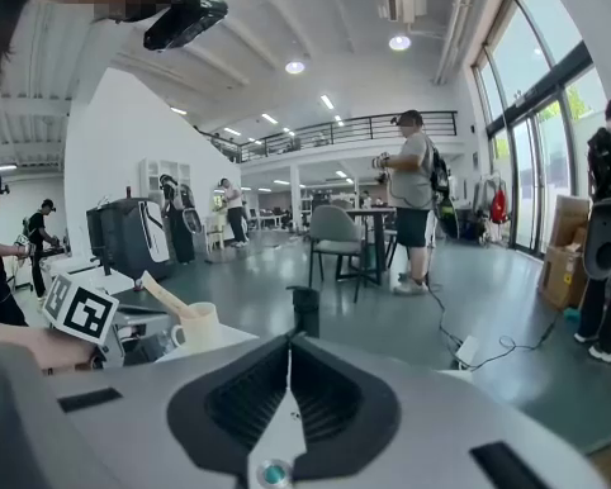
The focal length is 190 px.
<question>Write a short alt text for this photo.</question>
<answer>A wide-angle view past a gripper's jaws into a bright, open workspace with several people.</answer>
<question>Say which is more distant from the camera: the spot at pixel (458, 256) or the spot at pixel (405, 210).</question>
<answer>That would be the spot at pixel (458, 256).</answer>
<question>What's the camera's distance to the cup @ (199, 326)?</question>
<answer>Depth: 0.36 m.</answer>
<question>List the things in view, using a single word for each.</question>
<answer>gripper, mug, marker, chair, table, people, boxes, cable, railing, windows, door, lights</answer>
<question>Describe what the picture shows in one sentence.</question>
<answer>Behind dark gripper jaws in the foreground, a light-coloured mug and a block with a black-and-white square marker sit to the left, while people stand around a large white room with a grey-green floor, a chair and table, an upper railing and tall windows.</answer>
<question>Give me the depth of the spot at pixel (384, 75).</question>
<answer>Estimated at 4.74 m.</answer>
